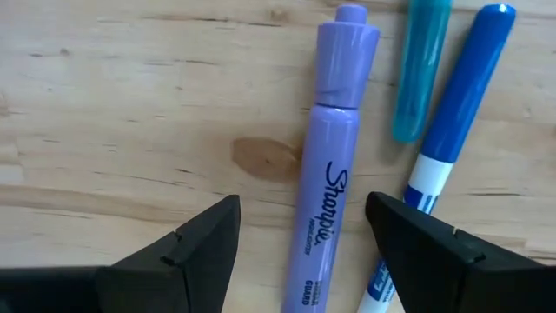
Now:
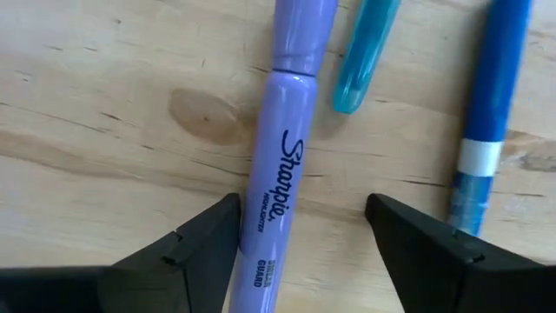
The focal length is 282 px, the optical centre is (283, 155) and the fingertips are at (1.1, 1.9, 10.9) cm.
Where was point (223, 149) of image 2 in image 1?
[287, 187]
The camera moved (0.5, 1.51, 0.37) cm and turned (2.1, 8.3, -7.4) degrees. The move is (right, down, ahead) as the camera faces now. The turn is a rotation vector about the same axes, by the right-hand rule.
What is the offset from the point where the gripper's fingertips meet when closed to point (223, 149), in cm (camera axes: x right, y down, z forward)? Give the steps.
Match in image 1: (287, 187)
Lens distortion: small
With the camera's turn undone = (287, 187) rotated by (-2.1, -8.3, 7.4) degrees = (241, 195)
Disparity in y = 195 - 149 = 46 px
Pixels from centre = 195 - 155 = 40 px
Depth = (focal length * move down - pixels from centre * move ahead) / disparity = (282 * 1.51 - 40 * 0.37) / 46 = (425.82 - 14.8) / 46 = 411.02 / 46 = 8.9 cm
Right of the camera = (x - centre x) * depth / focal length = (223 - 283) * 8.9 / 282 = -1.9 cm
Down from the camera = (y - centre y) * depth / focal length = (149 - 155) * 8.9 / 282 = -0.2 cm
Offset = (right, down, depth) - fingertips = (-1.9, -0.2, 8.9) - (1.1, 1.9, 10.9) = (-3.0, -2.1, -2.0) cm
Would closing now pinch that exact spot? no
